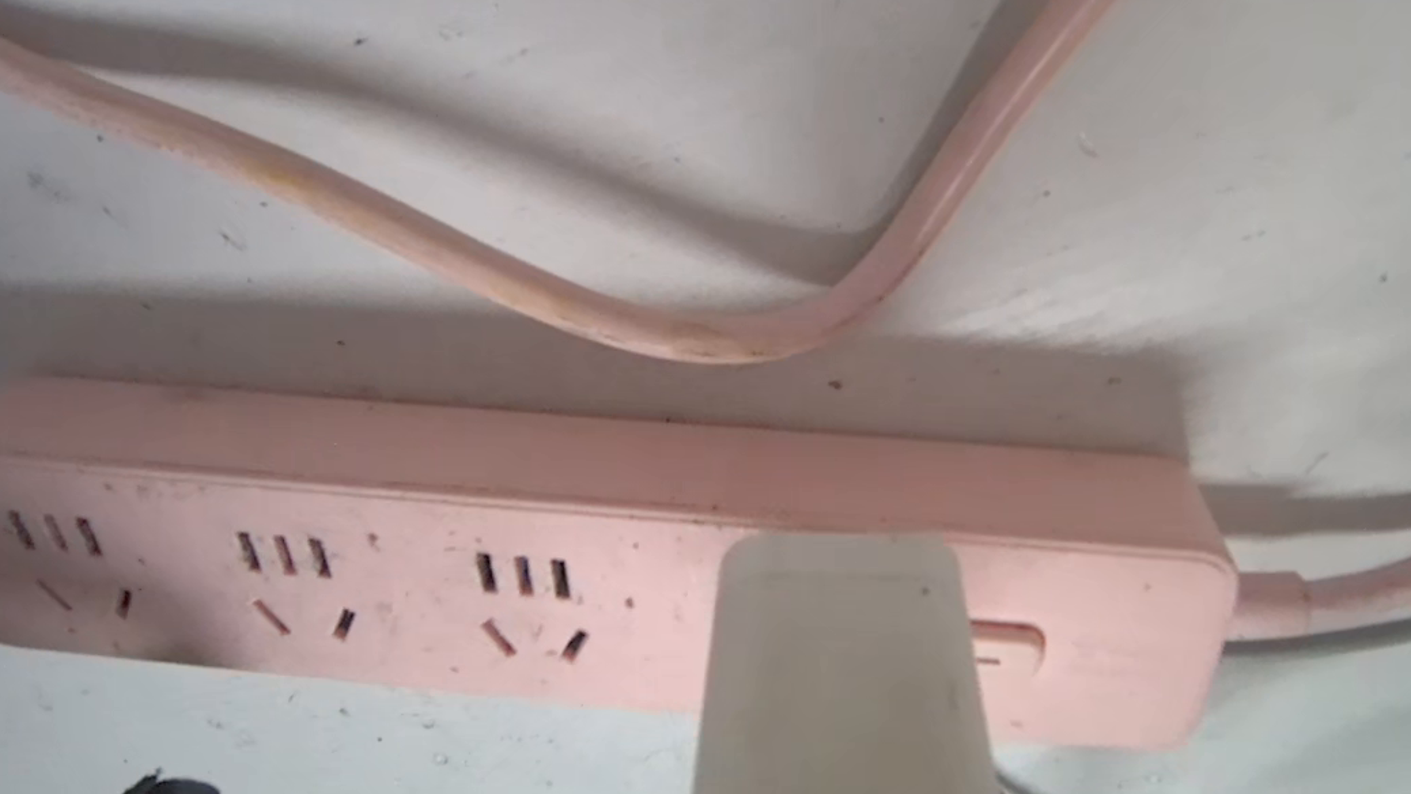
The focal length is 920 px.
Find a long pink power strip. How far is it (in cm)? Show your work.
Position in the image: (468, 549)
Opposite edges: (547, 700), (567, 416)
Size in pixels = √((567 - 547)² + (700 - 416)²) = 285 px
Physical size ≈ 4.8 cm
Distance from the camera = focal length × physical size / size in pixels = 920 × 4.8 / 285 = 15.5 cm
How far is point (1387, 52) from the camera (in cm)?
12.7
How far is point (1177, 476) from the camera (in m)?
0.157
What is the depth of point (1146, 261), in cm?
14.6
